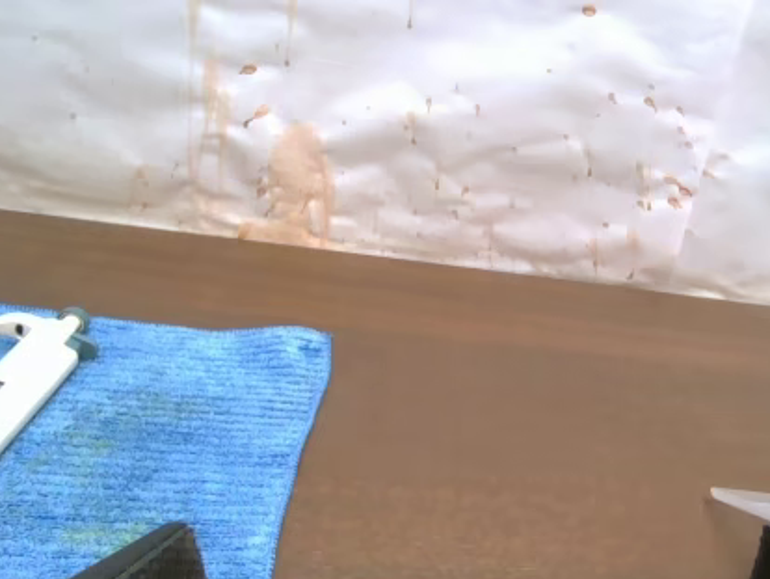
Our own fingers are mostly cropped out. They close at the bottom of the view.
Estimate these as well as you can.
### how much do we shift the wrist sideways to center the fingers on the blue cloth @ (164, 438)
18.4 centimetres left.

### Ignoring left-right and up-down, how far ahead of the fingers along the gripper's pointing direction is the blue cloth?
19.8 centimetres.

